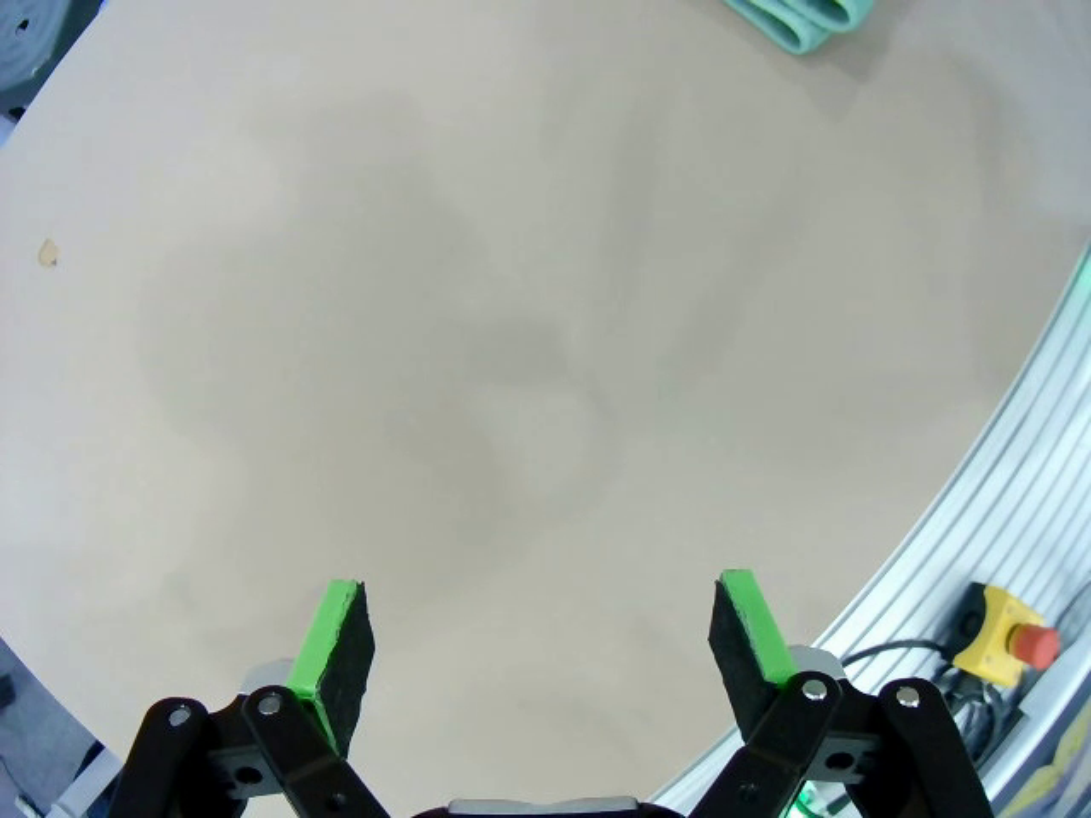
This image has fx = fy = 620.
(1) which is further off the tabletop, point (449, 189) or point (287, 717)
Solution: point (287, 717)
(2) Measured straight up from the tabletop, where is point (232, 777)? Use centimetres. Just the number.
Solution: 21.8
